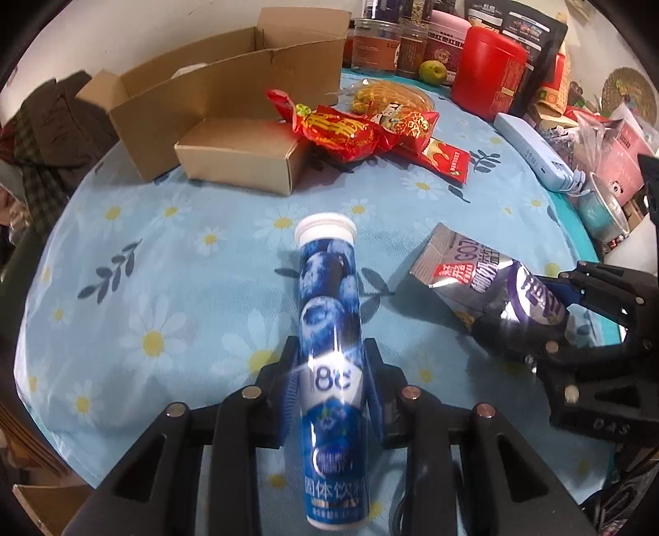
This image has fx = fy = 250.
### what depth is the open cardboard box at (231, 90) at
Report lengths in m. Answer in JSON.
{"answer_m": 0.159}

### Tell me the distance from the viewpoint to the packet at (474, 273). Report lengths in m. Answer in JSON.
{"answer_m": 0.112}

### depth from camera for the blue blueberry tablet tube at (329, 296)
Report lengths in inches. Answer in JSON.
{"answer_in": 4.1}

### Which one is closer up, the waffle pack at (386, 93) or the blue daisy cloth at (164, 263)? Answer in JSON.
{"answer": "blue daisy cloth"}

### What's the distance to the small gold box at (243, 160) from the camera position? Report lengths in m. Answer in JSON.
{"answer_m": 0.150}

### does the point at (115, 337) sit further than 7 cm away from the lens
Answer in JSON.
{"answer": true}

